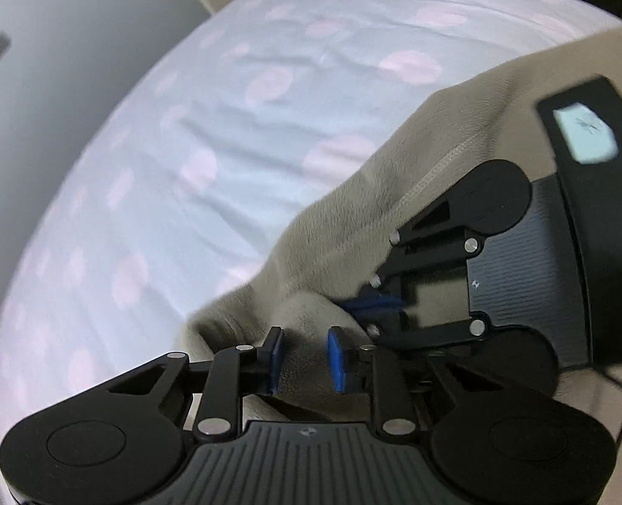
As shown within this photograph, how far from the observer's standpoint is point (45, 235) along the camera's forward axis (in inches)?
20.10

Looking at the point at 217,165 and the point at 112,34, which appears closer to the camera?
the point at 217,165

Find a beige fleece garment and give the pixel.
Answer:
(348, 215)

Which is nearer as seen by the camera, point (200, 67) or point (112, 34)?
point (200, 67)

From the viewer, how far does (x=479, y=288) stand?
12.2 centimetres

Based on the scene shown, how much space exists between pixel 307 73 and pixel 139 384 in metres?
0.358

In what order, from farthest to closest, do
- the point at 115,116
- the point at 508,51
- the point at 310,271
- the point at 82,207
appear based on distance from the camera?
the point at 115,116, the point at 82,207, the point at 508,51, the point at 310,271

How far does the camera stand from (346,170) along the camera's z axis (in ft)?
0.833

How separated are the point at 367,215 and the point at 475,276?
0.076 m

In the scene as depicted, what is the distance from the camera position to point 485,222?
4.77 inches

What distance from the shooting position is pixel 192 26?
1.111 m

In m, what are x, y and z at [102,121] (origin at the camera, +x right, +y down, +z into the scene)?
(-0.916, -0.586, 1.093)

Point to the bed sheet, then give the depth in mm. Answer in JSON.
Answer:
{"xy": [171, 156], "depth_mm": 372}

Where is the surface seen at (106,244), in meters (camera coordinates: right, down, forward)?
(-0.273, -0.012, 0.362)

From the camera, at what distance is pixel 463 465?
0.150ft

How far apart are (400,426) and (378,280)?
0.106m

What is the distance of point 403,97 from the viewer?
0.265 meters

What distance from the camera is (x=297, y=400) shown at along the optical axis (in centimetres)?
15.1

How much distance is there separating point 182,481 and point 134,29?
1.538m
